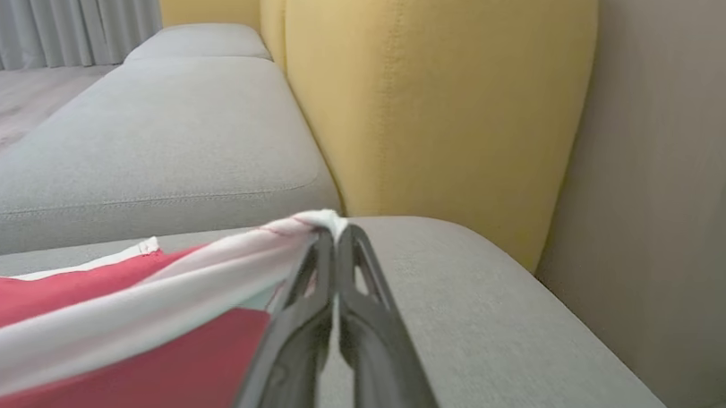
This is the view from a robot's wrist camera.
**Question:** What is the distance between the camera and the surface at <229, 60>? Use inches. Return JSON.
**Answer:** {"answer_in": 55.7}

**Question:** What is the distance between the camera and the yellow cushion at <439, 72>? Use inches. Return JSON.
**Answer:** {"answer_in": 21.2}

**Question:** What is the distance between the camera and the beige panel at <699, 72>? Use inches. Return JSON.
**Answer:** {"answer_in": 19.4}

